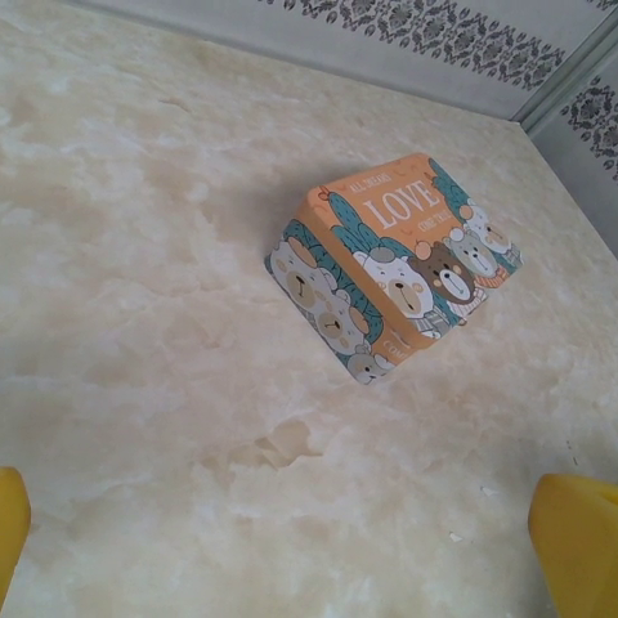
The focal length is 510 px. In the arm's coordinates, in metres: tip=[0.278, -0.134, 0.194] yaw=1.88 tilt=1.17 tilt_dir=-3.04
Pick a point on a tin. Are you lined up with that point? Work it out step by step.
Tin: pixel (393, 264)
Spot straight below the gripper: (95, 616)
Error right in the picture ≈ 0.132 m
Error up in the picture ≈ 0.202 m
Picture right, in the arm's axes = (cos(yaw), sin(yaw)) = (cos(1.88), sin(1.88)) = (-0.304, 0.953)
Picture up, in the arm's axes = (-sin(yaw), cos(yaw)) = (-0.953, -0.304)
Move = error right × picture right + error up × picture up = 0.132 × (-0.304, 0.953) + 0.202 × (-0.953, -0.304) = (-0.233, 0.064) m
Goal = tip + move = (0.278, -0.134) + (-0.233, 0.064) = (0.045, -0.070) m
Length of the move = √((-0.233)² + 0.064²) = 0.242 m
Lined up (within 0.02 m)? 0.242 ≥ 0.02, so no
